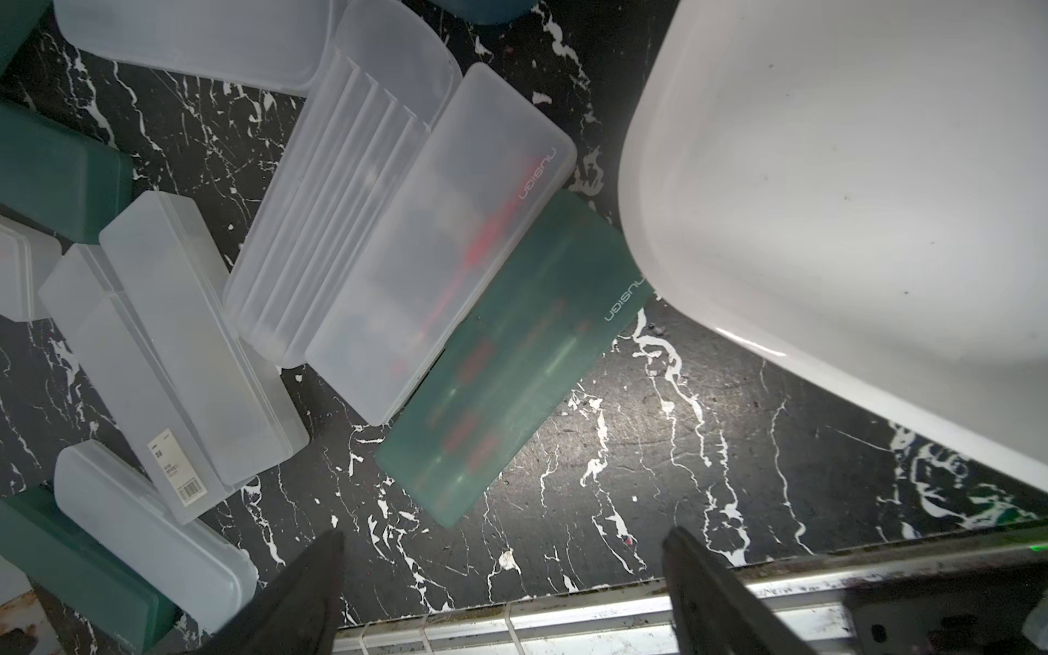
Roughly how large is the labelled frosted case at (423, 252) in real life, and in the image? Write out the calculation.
Physical size: about 19.3 cm
Opposite edges: (329, 383), (531, 104)
Size in the image = sqrt((531 - 329)^2 + (383 - 104)^2) = 344 px
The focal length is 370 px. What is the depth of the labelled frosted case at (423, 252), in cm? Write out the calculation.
Depth = focal length * physical size / size in the image = 370 * 19.3 / 344 = 20.8 cm
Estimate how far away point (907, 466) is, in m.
0.19
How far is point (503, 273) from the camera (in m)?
0.21
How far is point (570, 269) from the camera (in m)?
0.20
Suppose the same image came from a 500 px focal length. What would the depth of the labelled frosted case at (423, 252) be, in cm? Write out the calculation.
Depth = focal length * physical size / size in the image = 500 * 19.3 / 344 = 28.1 cm
